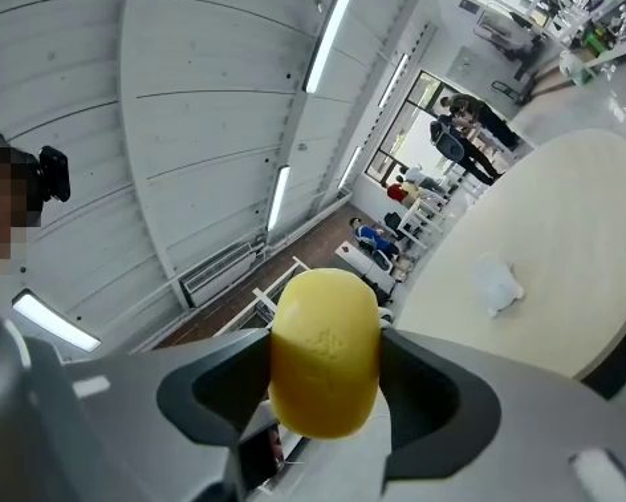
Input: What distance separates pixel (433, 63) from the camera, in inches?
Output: 130.7 inches
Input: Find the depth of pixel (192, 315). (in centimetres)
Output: 315.9 centimetres
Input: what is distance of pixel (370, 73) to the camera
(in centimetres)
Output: 293.1 centimetres
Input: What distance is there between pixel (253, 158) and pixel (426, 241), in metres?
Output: 3.949 metres
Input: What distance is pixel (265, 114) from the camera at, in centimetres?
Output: 211.5 centimetres
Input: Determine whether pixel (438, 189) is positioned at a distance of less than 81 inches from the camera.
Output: No
